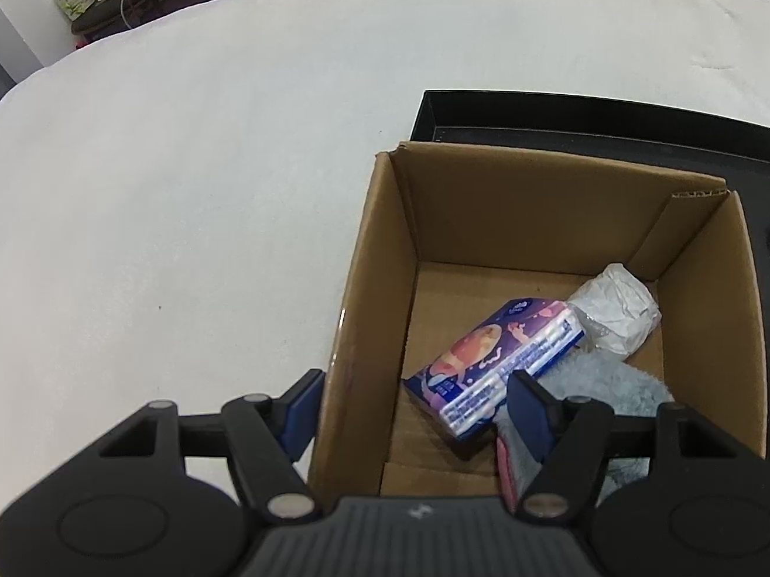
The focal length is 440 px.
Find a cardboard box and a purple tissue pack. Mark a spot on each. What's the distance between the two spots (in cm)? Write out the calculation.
Cardboard box: pixel (378, 259), depth: about 16.5 cm
Purple tissue pack: pixel (495, 364), depth: about 16.8 cm
Offset in the image plane: about 6.1 cm
Depth offset = 16.8 - 16.5 = 0.3 cm
Total distance = sqrt(offset in the image plane^2 + depth offset^2) = sqrt(6.1^2 + 0.3^2) = 6.1 cm
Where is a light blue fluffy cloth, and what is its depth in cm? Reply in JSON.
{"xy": [600, 383], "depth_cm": 14.9}
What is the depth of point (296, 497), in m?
0.062
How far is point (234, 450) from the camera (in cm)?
7.5
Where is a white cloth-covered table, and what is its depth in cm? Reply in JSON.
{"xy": [190, 177], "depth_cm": 33.3}
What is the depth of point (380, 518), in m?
0.057
